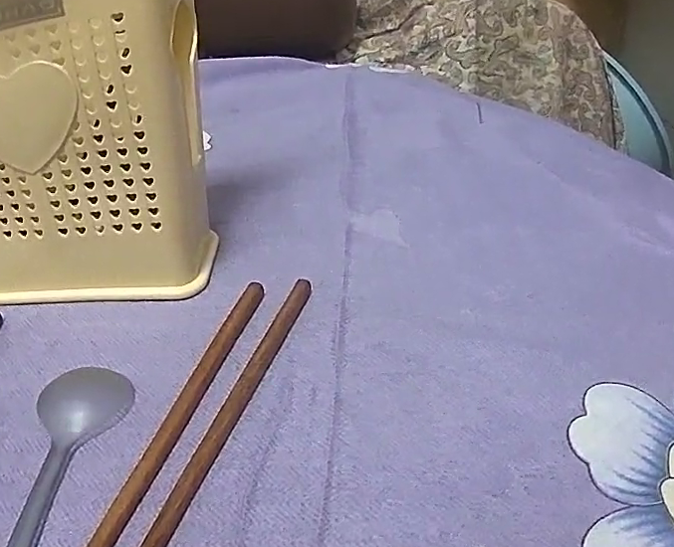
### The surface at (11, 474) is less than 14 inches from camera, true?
Yep.

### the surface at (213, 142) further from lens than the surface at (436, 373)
Yep.

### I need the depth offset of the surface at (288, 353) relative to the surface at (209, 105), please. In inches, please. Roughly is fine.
Approximately -11 inches.

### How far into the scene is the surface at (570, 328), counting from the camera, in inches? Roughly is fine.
Approximately 10 inches.

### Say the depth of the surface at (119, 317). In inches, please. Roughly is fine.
Approximately 10 inches.

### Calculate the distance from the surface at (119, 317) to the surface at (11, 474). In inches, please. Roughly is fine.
Approximately 4 inches.

